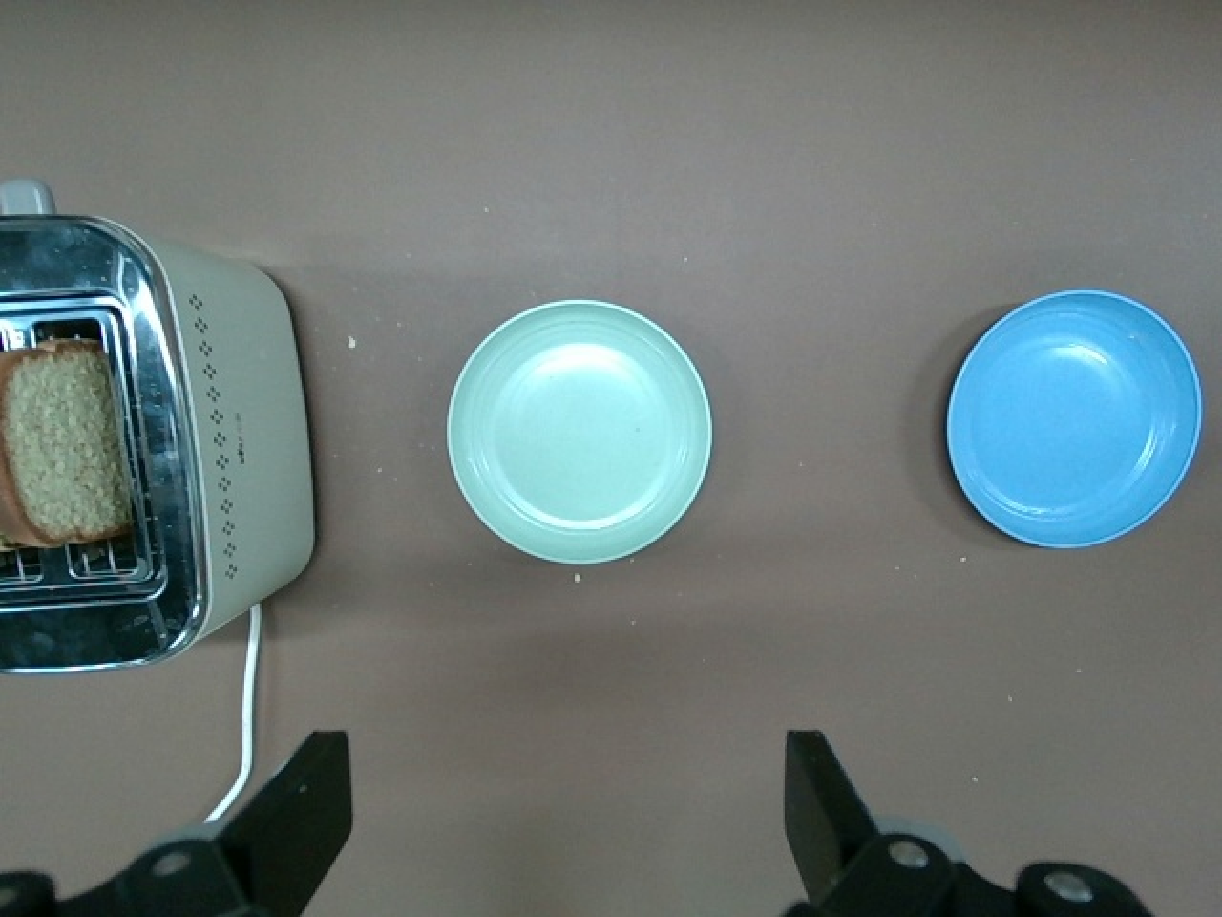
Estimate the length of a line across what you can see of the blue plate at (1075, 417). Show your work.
Real size: about 19.4 cm
Edges: (1018, 307), (1129, 529)
Size in the image = sqrt((1129 - 1018)^2 + (529 - 307)^2) = 248 px
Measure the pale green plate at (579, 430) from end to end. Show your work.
Real size: about 19.9 cm
Edges: (447, 432), (713, 432)
Size in the image = 713 - 447 = 266 px
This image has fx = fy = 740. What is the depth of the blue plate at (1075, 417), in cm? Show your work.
Depth = focal length * real size / size in the image = 740 * 19.4 / 248 = 57.9 cm
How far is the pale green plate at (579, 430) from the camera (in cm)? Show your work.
Depth = focal length * real size / size in the image = 740 * 19.9 / 266 = 55.4 cm
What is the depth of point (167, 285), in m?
0.397
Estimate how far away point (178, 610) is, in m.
0.410
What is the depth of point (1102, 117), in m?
0.555
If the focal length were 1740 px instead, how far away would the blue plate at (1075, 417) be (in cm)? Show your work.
Depth = focal length * real size / size in the image = 1740 * 19.4 / 248 = 136.1 cm
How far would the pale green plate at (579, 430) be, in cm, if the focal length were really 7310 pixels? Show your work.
Depth = focal length * real size / size in the image = 7310 * 19.9 / 266 = 546.9 cm
